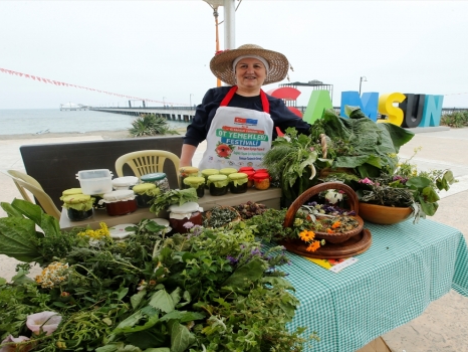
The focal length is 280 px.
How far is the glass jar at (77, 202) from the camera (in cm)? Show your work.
Endpoints: (60, 199), (95, 199)
Actual size: about 13.8 cm
Size in pixels = 95 - 60 = 35 px
Distance = focal length * actual size / size in pixels = 280 * 13.8 / 35 = 110.4 cm
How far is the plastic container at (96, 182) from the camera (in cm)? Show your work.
Endpoints: (76, 178), (112, 178)
Actual size: about 15.3 cm
Size in pixels = 112 - 76 = 36 px
Distance = focal length * actual size / size in pixels = 280 * 15.3 / 36 = 119.0 cm
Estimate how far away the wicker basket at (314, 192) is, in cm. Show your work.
Endpoints: (283, 222), (362, 222)
Actual size: about 33.6 cm
Size in pixels = 362 - 283 = 79 px
Distance = focal length * actual size / size in pixels = 280 * 33.6 / 79 = 119.1 cm
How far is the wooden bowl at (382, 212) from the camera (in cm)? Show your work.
Endpoints: (358, 208), (411, 214)
Actual size: about 27.2 cm
Size in pixels = sqrt((411 - 358)^2 + (214 - 208)^2) = 53 px
Distance = focal length * actual size / size in pixels = 280 * 27.2 / 53 = 143.7 cm
